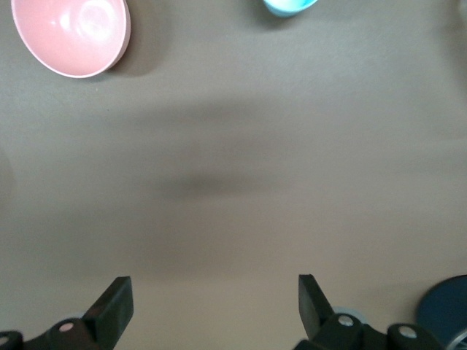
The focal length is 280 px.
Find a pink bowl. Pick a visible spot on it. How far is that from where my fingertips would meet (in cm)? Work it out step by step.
Where the fingertips would meet: pixel (216, 278), depth ≈ 16.4 cm
Pink bowl: pixel (69, 33), depth ≈ 36.3 cm
Forward = object depth - fingertip depth = 36.3 - 16.4 = 19.9 cm
Right of the fingertips ≈ -20.4 cm
Down from the fingertips ≈ -24.5 cm
Straight-line distance = sqrt(forward^2 + right^2 + down^2) = sqrt(19.9^2 + (-20.4)^2 + (-24.5)^2) = 37.6 cm
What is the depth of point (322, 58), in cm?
36.1
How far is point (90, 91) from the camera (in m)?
0.40
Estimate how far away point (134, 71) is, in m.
0.39
